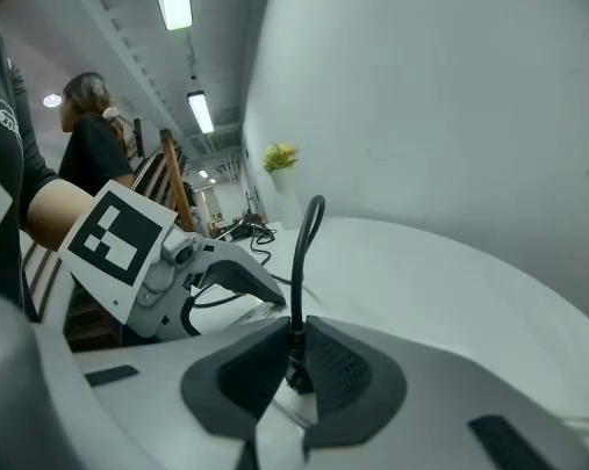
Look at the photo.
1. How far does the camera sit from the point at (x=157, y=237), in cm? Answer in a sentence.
In camera coordinates, the point at (x=157, y=237) has a depth of 11.8 centimeters.
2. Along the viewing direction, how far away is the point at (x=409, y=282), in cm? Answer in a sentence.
Measured from the camera, the point at (x=409, y=282) is 21.5 centimeters away.
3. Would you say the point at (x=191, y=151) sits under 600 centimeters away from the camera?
yes
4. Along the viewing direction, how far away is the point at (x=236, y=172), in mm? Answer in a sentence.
The point at (x=236, y=172) sits 3769 millimeters from the camera.
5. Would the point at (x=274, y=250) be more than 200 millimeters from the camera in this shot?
yes
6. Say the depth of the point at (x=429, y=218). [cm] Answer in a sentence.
The range from the camera to the point at (x=429, y=218) is 35.4 centimeters.
